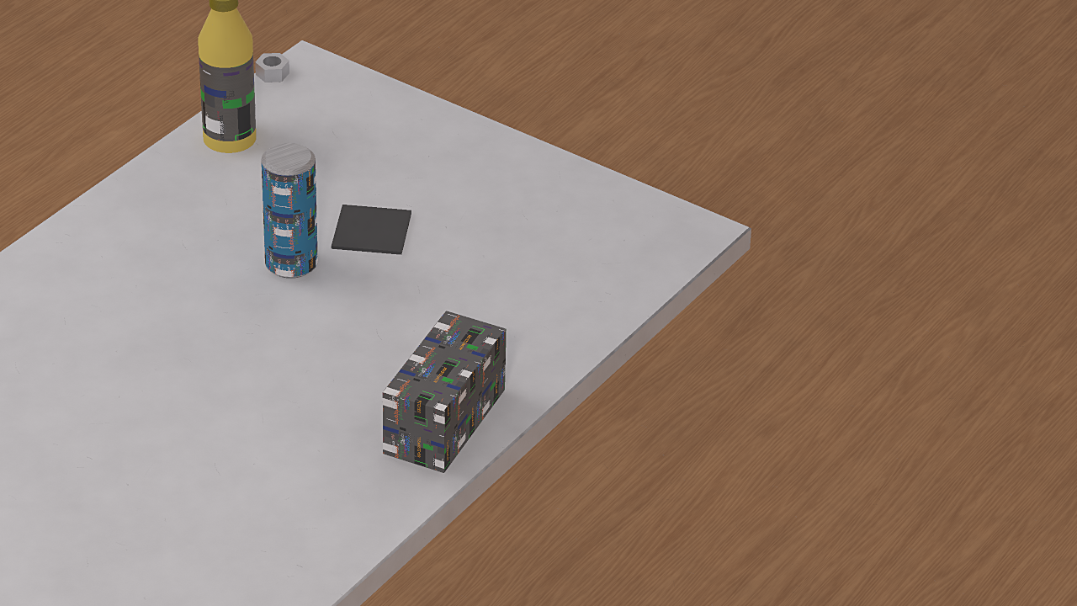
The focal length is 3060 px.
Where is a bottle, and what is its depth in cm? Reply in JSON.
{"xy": [226, 79], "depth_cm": 317.9}
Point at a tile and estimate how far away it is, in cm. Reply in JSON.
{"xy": [371, 229], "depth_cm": 313.0}
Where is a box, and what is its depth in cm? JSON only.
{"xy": [443, 391], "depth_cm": 281.3}
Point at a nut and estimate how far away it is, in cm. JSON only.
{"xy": [272, 67], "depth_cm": 333.6}
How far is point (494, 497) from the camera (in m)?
3.985
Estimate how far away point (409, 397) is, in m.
2.805
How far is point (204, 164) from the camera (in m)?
3.219
